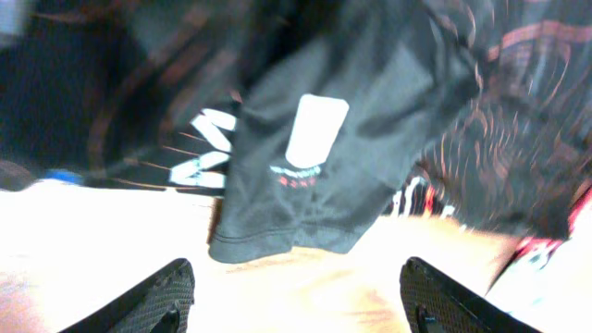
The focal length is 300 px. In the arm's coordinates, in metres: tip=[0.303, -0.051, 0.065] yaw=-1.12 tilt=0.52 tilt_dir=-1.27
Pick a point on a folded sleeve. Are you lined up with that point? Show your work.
Folded sleeve: pixel (314, 176)
Going straight down, the gripper lands at: (227, 172)
Error right in the image ≈ 0.051 m
Error up in the image ≈ -0.018 m
Image right, in the arm's axes = (cos(yaw), sin(yaw)) = (cos(-1.12), sin(-1.12)) = (0.436, -0.900)
Image up, in the arm's axes = (-sin(yaw), cos(yaw)) = (0.900, 0.436)
Move = error right × image right + error up × image up = 0.051 × (0.436, -0.900) + (-0.018) × (0.900, 0.436) = (0.006, -0.054) m
New position = tip + move = (0.303, -0.051) + (0.006, -0.054) = (0.309, -0.105) m
Distance to move = √(0.006² + (-0.054)²) = 0.054 m
Lined up (within 0.02 m)? 0.054 ≥ 0.02, so no
